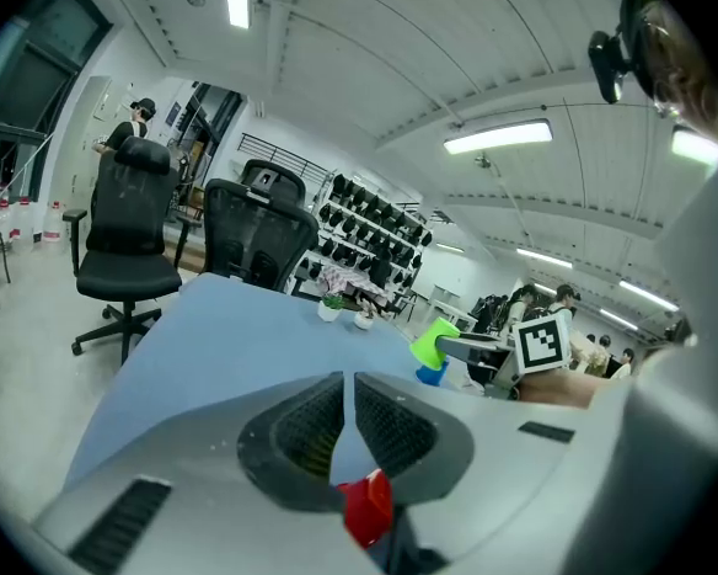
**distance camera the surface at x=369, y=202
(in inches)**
It's roughly 100.0 inches from the lens.

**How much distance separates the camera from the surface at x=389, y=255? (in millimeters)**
It's 2616 millimeters away.

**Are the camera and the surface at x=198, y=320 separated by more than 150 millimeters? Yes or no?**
yes

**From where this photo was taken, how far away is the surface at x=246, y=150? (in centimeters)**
501.6 centimeters, roughly.

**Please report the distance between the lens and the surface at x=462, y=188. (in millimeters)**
It's roughly 3016 millimeters from the lens.

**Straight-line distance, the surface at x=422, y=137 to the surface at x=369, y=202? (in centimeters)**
Around 125.2 centimeters, point to point.

